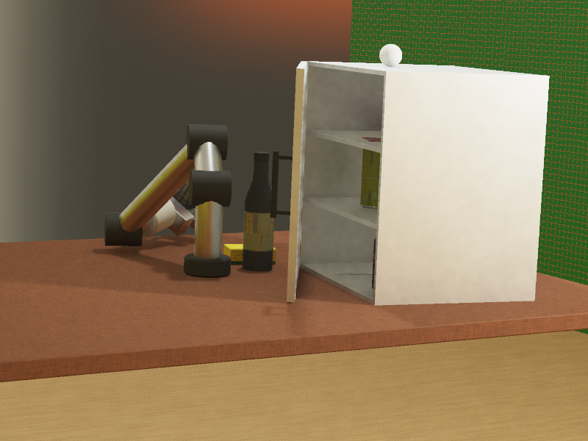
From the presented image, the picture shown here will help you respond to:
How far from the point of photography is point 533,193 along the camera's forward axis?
2.69 metres

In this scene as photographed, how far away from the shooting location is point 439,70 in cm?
272.8

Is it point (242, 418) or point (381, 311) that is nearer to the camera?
point (381, 311)

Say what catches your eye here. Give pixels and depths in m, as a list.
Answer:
- bottle [259, 219]: 2.891 m

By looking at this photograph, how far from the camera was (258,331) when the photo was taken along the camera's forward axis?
2.36m

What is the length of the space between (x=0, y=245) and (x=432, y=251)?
0.97 m

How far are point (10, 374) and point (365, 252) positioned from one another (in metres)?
1.08

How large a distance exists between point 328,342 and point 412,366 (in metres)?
3.82

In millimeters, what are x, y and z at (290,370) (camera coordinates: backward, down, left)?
(-5980, 603, 13)

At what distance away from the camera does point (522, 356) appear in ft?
21.03

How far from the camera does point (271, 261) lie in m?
2.92

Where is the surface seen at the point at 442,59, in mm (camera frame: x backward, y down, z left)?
(-7714, -835, -770)

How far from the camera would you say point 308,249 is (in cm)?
296.9

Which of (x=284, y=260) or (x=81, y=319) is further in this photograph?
(x=284, y=260)

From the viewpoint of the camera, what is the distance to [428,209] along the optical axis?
261.9 centimetres

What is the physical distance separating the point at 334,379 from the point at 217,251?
3.09 meters

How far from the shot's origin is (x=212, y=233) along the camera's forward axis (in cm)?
281.7

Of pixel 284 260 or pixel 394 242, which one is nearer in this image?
pixel 394 242
